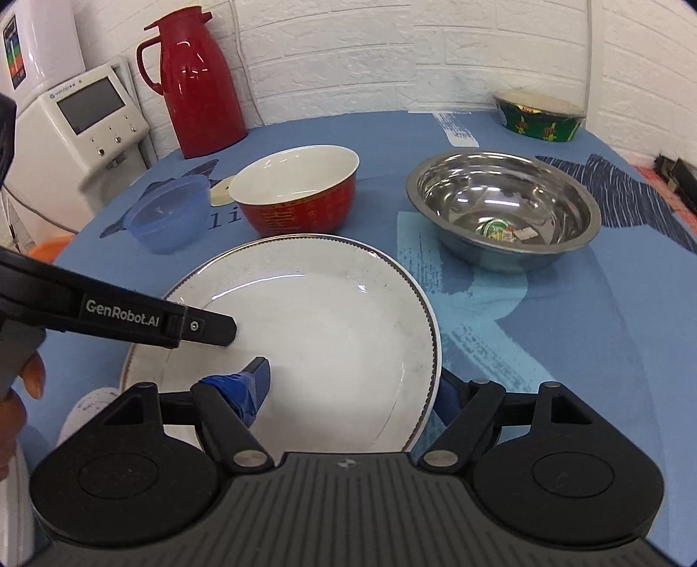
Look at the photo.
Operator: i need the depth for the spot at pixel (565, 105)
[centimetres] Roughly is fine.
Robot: The spot at pixel (565, 105) sits about 39 cm away.
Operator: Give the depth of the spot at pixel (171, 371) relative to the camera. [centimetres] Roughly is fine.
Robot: Close to 16 cm.
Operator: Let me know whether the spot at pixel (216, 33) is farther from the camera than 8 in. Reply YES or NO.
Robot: YES
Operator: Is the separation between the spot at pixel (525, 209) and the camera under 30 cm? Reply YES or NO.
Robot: YES
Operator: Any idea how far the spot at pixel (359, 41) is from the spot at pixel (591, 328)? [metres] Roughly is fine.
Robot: Roughly 0.57 m.
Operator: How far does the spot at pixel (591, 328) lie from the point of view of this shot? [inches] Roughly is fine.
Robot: Around 7 in.
